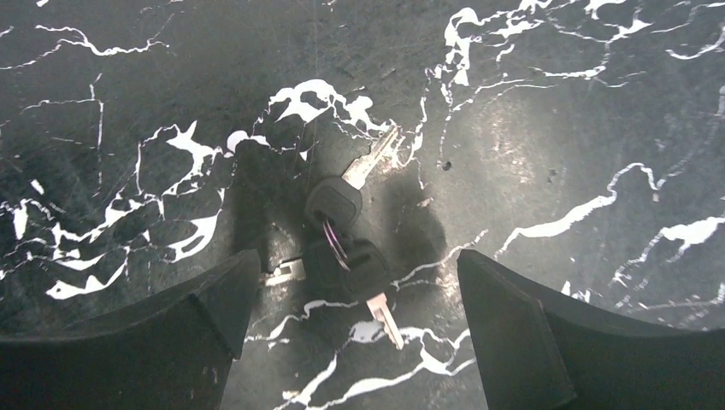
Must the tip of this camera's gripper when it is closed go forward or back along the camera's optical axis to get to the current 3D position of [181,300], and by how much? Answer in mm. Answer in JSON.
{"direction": "back", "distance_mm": 59}

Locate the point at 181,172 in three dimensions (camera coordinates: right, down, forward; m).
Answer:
(-0.075, -0.015, 0.154)

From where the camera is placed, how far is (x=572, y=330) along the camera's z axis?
69mm

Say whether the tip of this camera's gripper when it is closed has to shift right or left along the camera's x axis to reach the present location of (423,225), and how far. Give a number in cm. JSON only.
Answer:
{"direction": "right", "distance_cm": 2.9}

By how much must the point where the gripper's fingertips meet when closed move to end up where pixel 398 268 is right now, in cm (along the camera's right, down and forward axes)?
(1.8, 0.8, 2.0)

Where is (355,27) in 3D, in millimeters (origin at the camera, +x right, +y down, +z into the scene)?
(-3, -74, 151)

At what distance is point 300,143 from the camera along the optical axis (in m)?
0.16

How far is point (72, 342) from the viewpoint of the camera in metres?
0.05

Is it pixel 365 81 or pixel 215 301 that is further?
pixel 365 81

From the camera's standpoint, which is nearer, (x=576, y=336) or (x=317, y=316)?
(x=576, y=336)

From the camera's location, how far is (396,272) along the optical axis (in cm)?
16.9

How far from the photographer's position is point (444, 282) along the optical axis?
171 millimetres

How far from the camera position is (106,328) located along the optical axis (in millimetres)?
70

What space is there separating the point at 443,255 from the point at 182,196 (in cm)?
11.6

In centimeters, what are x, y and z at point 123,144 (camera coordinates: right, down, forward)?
(-9.8, -2.6, 15.0)

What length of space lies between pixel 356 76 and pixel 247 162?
2.29 inches

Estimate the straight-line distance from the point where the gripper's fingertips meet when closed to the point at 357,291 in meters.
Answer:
0.02

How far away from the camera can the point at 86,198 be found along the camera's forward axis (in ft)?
0.50

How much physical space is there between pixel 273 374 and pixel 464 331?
9.2 centimetres

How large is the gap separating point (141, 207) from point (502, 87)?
16.2 cm

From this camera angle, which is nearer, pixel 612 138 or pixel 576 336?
pixel 576 336

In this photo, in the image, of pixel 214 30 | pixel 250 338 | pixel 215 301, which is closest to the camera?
pixel 215 301

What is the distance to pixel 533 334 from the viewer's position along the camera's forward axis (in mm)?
84

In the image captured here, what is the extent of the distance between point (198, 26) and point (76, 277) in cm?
11.7

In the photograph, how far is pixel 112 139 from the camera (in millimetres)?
149

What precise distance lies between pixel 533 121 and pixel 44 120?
0.20m

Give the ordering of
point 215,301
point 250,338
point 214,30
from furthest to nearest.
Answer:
1. point 250,338
2. point 214,30
3. point 215,301
